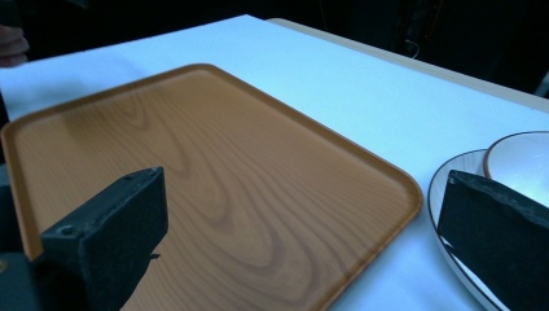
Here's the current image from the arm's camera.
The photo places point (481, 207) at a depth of 7.3 centimetres.
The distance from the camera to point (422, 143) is 30.2 centimetres.
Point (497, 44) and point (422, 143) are 131.4 centimetres apart.
